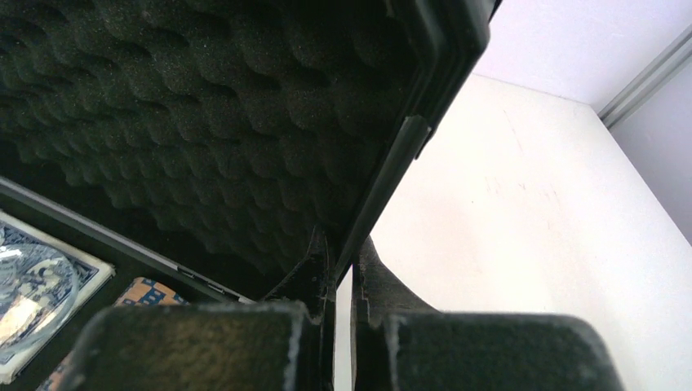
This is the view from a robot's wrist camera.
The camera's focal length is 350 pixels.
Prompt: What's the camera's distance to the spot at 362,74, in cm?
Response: It's about 10.7 centimeters away.

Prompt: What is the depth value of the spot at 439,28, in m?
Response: Depth: 0.072 meters.

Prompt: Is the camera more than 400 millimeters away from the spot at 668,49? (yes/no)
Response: Yes

